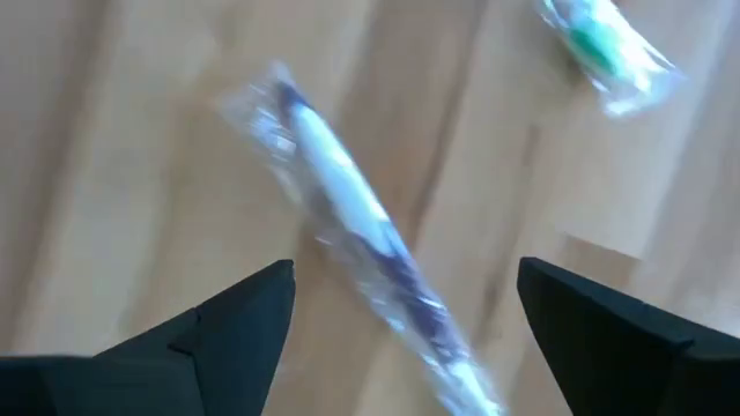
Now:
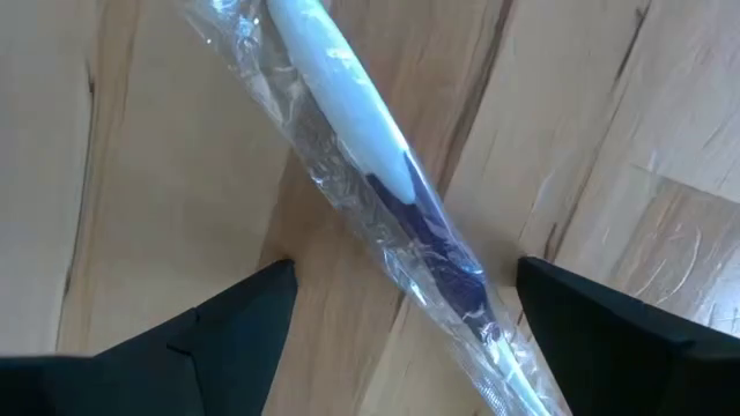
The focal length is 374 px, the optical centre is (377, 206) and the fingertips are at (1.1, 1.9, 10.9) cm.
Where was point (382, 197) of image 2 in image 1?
[369, 250]
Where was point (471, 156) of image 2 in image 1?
[433, 226]
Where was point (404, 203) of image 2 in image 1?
[384, 255]
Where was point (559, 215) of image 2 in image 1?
[500, 265]
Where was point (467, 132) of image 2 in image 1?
[426, 205]
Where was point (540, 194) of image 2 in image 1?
[483, 251]
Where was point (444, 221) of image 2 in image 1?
[414, 269]
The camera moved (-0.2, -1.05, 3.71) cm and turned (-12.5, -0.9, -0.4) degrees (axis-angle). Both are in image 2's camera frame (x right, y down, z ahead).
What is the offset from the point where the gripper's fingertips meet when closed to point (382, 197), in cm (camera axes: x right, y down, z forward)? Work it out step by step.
Match in image 1: (369, 250)
Lens distortion: small
Corrected for the turn = (369, 250) rotated by (12.5, 0.9, 0.4) degrees = (375, 168)
Shift in y = 168 - 197 = -29 px
Pixels from centre = 168 - 206 = -38 px
Depth = (focal length * move down - pixels from centre * move ahead) / shift = (374 * (-1.05) - (-38) * 3.71) / (-29) = (-392.7 - (-140.98)) / (-29) = -251.72 / (-29) = 8.7 cm
Right of the camera = (x - centre x) * depth / focal length = (382 - 377) * 8.7 / 374 = 0.1 cm
Down from the camera = (y - centre y) * depth / focal length = (197 - 206) * 8.7 / 374 = -0.2 cm
From the fingertips = (right, down, depth) - fingertips = (0.1, -0.2, 8.7) - (1.1, 1.9, 10.9) = (-1.0, -2.1, -2.2) cm
Between the fingers? no
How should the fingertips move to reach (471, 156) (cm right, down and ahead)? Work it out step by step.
Match in image 1: (433, 226)
Lens distortion: small
Corrected for the turn = (433, 226) rotated by (12.5, 0.9, 0.4) degrees = (440, 144)
Shift in x = 440 - 471 = -31 px
Pixels from centre = 440 - 377 = 63 px
Depth = (focal length * move right - pixels from centre * move ahead) / shift = (374 * (-0.2) - 63 * 3.71) / (-31) = (-74.8 - 233.73) / (-31) = -308.53 / (-31) = 10.0 cm
Right of the camera = (x - centre x) * depth / focal length = (471 - 377) * 10.0 / 374 = 2.5 cm
Down from the camera = (y - centre y) * depth / focal length = (156 - 206) * 10.0 / 374 = -1.3 cm
From the fingertips = (right, down, depth) - fingertips = (2.5, -1.3, 10.0) - (1.1, 1.9, 10.9) = (1.4, -3.2, -0.9) cm
Between the fingers? no
